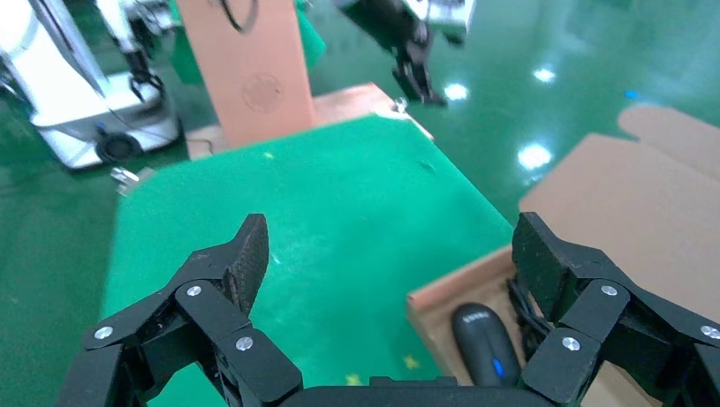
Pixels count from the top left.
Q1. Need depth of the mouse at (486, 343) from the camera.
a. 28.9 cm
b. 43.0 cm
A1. b

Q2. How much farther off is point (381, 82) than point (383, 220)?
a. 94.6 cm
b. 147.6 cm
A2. b

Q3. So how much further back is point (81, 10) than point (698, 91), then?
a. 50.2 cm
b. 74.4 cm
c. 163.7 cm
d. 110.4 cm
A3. c

